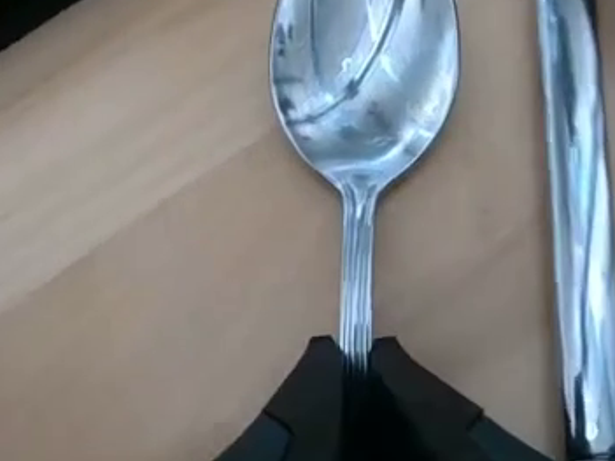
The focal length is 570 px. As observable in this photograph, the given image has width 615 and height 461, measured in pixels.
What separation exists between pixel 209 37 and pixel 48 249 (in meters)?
0.054

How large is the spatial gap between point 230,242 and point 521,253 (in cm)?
5.2

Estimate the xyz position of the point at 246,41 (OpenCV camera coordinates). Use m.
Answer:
(-0.013, -0.038, 0.117)

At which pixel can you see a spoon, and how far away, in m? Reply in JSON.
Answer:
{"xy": [361, 51], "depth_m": 0.106}

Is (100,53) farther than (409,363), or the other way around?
(100,53)

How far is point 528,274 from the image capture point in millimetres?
97

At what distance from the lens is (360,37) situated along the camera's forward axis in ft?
0.350

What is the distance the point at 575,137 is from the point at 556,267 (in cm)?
2.3

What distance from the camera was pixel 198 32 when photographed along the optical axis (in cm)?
11.9

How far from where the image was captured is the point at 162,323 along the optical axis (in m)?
0.102

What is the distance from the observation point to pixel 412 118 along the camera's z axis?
103 millimetres

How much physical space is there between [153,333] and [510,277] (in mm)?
64

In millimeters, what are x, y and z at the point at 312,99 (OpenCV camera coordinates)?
(1, -24, 106)

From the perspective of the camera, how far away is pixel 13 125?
121 millimetres

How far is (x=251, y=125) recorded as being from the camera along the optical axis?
11.1 cm

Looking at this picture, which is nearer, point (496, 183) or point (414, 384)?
point (414, 384)

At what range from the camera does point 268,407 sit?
2.89 inches
